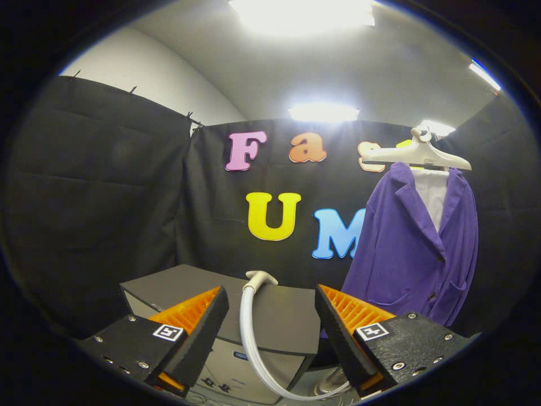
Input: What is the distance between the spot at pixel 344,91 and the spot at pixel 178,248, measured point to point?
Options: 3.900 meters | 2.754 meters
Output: 2.754 meters
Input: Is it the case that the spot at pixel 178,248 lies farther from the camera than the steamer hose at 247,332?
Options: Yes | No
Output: Yes
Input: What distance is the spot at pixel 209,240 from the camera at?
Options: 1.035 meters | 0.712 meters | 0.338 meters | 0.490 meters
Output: 1.035 meters
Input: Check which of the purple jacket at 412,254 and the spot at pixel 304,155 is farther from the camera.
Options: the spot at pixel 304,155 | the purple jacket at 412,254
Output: the spot at pixel 304,155
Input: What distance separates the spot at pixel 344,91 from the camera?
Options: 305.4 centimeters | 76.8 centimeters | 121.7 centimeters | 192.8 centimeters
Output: 192.8 centimeters
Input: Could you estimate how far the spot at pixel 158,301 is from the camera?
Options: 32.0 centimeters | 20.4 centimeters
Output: 32.0 centimeters
